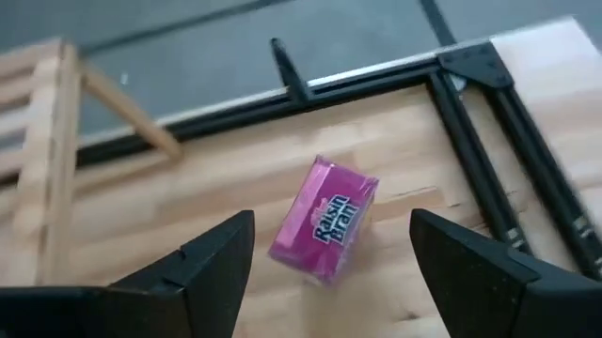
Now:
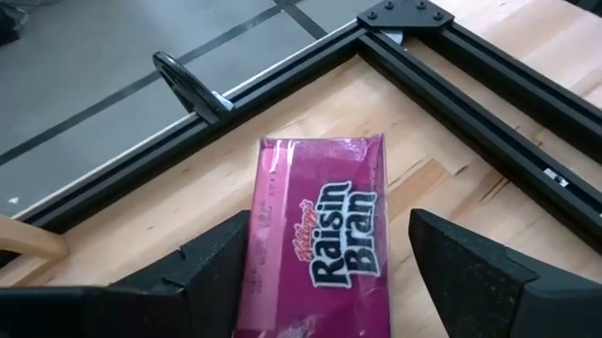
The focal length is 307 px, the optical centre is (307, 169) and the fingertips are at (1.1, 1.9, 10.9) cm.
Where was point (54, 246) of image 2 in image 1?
[174, 149]
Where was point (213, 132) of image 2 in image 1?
[294, 110]
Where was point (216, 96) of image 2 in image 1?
[303, 86]
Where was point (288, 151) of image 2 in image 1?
[326, 169]
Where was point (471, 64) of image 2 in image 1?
[507, 127]
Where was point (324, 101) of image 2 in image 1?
[383, 114]
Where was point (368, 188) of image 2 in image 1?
[356, 204]
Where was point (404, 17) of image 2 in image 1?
[473, 69]
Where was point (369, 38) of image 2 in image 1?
[437, 76]
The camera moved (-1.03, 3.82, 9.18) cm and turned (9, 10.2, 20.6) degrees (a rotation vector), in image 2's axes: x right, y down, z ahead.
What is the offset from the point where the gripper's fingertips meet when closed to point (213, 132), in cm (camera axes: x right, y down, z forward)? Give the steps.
In image 1: (294, 110)
Lens distortion: small
With the camera's turn undone = (294, 110) rotated by (-9, -10.2, -20.6) degrees = (228, 175)
Shift in y = 175 - 132 = 43 px
Pixels from centre = 175 - 169 = 6 px
Depth = (focal length * move down - pixels from centre * move ahead) / shift = (307 * 3.82 - 6 * 9.18) / 43 = (1172.74 - 55.08) / 43 = 1117.66 / 43 = 26.0 cm
Right of the camera = (x - centre x) * depth / focal length = (213 - 307) * 26.0 / 307 = -8.0 cm
Down from the camera = (y - centre y) * depth / focal length = (132 - 169) * 26.0 / 307 = -3.1 cm
Offset = (right, down, depth) - fingertips = (-8.0, -3.1, 26.0) - (1.1, 1.9, 10.9) = (-9.1, -5.0, 15.1) cm
Would the fingertips close on that exact spot? no
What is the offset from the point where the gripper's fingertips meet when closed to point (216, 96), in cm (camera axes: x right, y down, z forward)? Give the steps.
In image 1: (303, 86)
Lens distortion: small
With the camera's turn undone = (303, 86) rotated by (-9, -10.2, -20.6) degrees = (229, 150)
Shift in y = 150 - 96 = 54 px
Pixels from centre = 150 - 169 = -19 px
Depth = (focal length * move down - pixels from centre * move ahead) / shift = (307 * 3.82 - (-19) * 9.18) / 54 = (1172.74 - (-174.42)) / 54 = 1347.16 / 54 = 24.9 cm
Right of the camera = (x - centre x) * depth / focal length = (216 - 307) * 24.9 / 307 = -7.4 cm
Down from the camera = (y - centre y) * depth / focal length = (96 - 169) * 24.9 / 307 = -5.9 cm
Offset = (right, down, depth) - fingertips = (-7.4, -5.9, 24.9) - (1.1, 1.9, 10.9) = (-8.5, -7.8, 14.0) cm
Would the fingertips close on that exact spot? no
